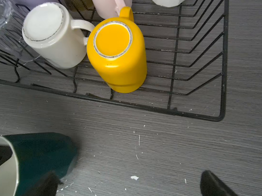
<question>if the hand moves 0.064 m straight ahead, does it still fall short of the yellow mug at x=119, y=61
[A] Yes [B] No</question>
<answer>[A]</answer>
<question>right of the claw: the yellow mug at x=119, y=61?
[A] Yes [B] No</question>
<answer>[B]</answer>
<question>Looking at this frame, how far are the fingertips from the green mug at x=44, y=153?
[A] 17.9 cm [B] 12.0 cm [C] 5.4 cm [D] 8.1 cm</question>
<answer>[A]</answer>
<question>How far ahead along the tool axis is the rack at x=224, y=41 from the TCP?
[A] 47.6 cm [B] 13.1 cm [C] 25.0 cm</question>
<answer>[B]</answer>
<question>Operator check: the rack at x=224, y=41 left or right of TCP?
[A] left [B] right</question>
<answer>[B]</answer>
